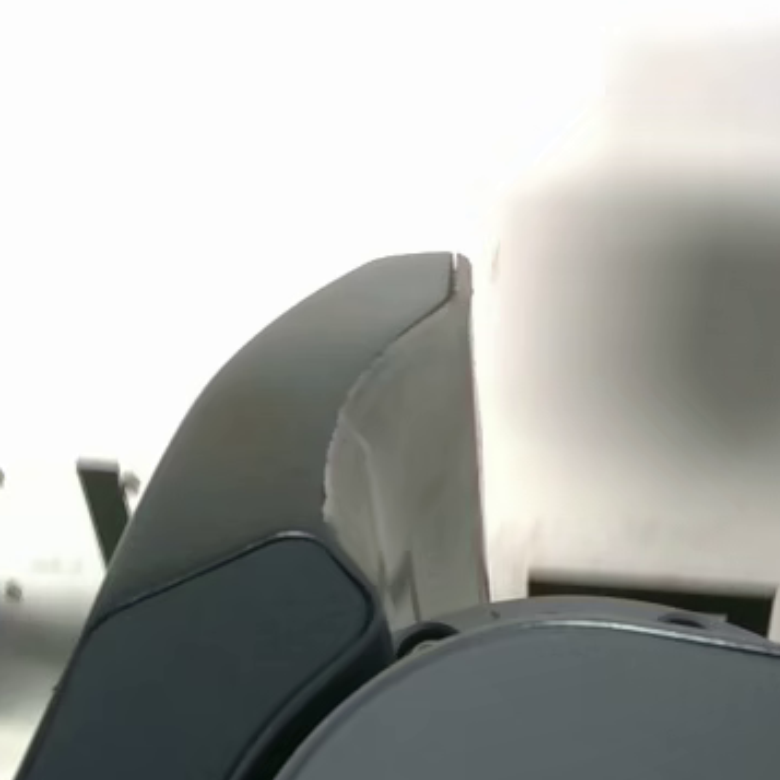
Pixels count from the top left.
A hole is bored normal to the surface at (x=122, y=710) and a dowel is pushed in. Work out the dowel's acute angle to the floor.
approx. 15°

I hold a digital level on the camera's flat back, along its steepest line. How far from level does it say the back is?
approx. 32°

